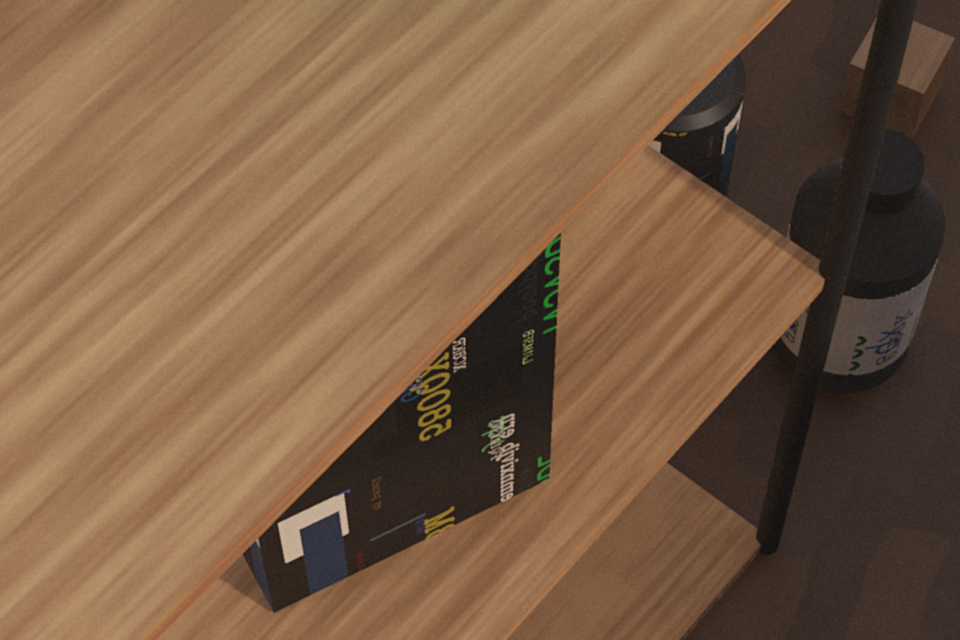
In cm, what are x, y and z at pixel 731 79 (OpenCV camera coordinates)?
(9.4, -9.0, 83.1)

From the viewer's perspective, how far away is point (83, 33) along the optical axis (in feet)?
1.667

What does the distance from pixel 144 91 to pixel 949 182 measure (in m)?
0.546

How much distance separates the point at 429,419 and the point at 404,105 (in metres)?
0.125

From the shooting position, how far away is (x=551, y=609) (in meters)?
0.859

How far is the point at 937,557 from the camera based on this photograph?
2.877 feet

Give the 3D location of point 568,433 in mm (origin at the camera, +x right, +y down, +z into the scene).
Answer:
(27, 34, 676)

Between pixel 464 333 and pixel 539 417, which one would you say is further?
pixel 539 417

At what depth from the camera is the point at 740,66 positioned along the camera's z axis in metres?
0.837

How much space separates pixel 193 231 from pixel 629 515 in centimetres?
42.8

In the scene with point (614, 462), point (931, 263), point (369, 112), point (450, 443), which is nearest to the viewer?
point (369, 112)

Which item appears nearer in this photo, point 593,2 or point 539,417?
point 593,2

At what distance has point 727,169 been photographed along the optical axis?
86.8 centimetres

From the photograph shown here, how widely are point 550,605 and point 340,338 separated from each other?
1.351ft

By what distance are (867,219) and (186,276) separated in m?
0.414

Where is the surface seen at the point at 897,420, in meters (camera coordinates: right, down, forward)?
(0.170, 0.041, 0.908)

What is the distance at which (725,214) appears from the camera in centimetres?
71.7

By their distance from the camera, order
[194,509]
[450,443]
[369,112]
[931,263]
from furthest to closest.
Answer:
[931,263] → [450,443] → [369,112] → [194,509]

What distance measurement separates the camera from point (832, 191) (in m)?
0.840

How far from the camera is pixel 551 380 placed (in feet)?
2.018

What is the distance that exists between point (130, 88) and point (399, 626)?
20.9cm

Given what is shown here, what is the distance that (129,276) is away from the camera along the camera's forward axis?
474 mm
